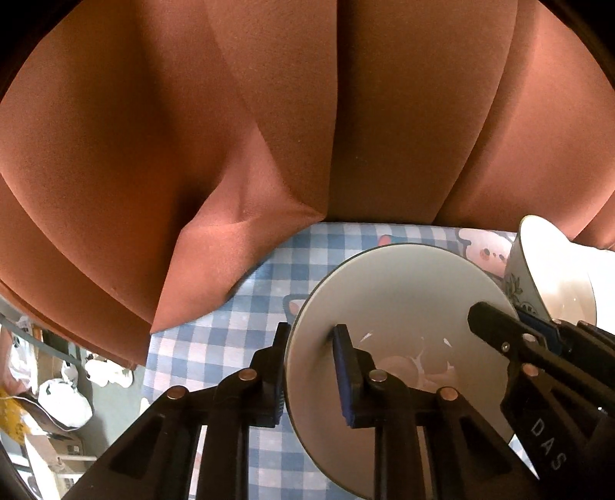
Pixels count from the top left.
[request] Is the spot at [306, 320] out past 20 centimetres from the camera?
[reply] No
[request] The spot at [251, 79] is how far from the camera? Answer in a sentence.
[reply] I'd estimate 7.3 centimetres.
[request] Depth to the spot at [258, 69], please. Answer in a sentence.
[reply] It's about 6.9 centimetres away.
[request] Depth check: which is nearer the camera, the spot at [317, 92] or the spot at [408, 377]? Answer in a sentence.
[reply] Pretty sure it's the spot at [317, 92].
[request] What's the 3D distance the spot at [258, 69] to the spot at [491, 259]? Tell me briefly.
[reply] About 26.0 centimetres.
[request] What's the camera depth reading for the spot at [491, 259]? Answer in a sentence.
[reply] It's roughly 19.7 centimetres from the lens.
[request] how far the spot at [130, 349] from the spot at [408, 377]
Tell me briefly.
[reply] 51.2 centimetres
